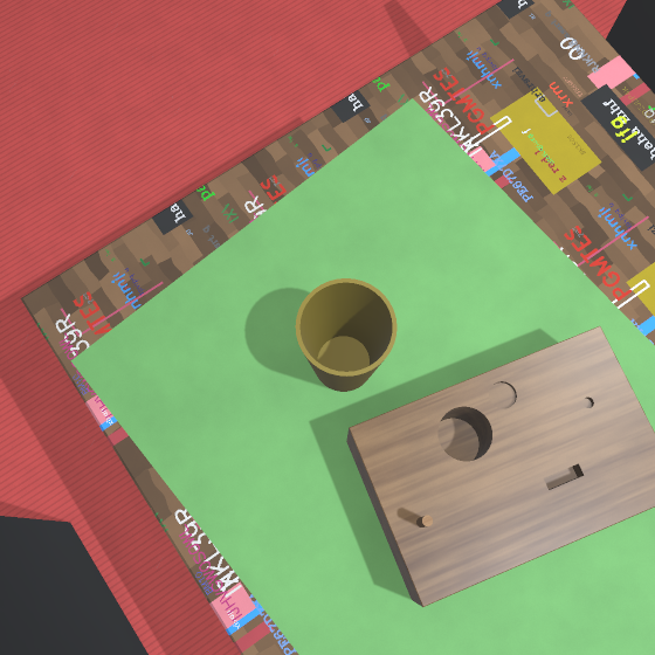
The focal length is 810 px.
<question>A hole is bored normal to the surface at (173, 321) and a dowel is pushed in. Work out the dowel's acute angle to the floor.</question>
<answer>90°</answer>
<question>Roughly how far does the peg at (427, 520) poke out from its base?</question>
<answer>1.3 inches</answer>
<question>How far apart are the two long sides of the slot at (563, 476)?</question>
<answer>0.3 inches</answer>
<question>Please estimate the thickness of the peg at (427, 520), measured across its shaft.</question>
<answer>0.3 inches</answer>
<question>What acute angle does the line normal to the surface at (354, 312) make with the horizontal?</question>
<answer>5°</answer>
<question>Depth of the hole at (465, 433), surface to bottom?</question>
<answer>2.1 inches</answer>
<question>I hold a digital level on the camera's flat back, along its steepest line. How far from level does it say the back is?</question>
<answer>15°</answer>
